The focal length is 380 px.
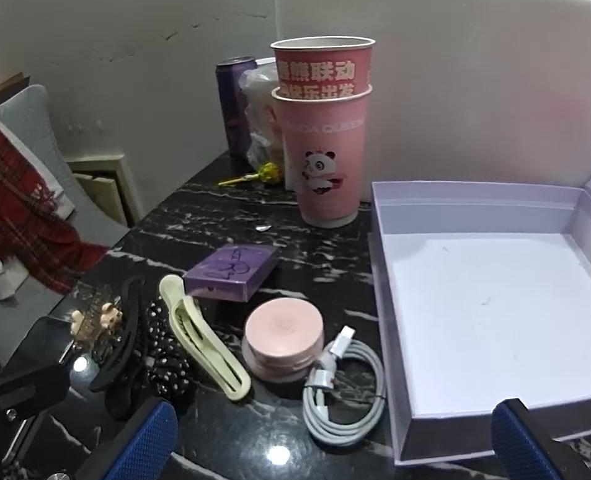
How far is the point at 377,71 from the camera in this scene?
0.33 metres

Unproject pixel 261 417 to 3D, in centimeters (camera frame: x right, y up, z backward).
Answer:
(-2.3, -11.0, -22.0)

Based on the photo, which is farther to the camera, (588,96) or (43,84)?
(43,84)

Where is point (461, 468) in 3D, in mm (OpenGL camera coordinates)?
(93, -129, -173)

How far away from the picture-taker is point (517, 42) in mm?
257

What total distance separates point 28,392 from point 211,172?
436 mm

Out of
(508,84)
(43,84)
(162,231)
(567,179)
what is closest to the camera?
(508,84)

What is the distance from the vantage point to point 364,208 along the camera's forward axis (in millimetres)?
402

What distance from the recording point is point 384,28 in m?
0.30

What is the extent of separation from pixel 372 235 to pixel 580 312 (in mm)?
198

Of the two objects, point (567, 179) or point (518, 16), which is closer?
point (518, 16)

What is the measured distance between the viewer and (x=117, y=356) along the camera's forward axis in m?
0.24

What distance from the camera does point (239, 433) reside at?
212 mm

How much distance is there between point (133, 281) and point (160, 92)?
1.951ft

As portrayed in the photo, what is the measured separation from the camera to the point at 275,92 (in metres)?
0.33

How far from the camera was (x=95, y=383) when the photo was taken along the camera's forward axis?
0.21m

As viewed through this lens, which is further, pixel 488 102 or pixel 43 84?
pixel 43 84

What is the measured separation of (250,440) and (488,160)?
31.6 cm

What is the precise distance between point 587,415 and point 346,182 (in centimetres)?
27.2

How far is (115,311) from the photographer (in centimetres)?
26.4

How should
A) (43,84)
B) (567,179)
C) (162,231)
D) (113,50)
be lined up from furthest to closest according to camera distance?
(43,84) > (113,50) > (162,231) > (567,179)

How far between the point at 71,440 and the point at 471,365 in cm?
28.9

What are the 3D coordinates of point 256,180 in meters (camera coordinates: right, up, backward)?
(-0.050, 0.076, -0.482)
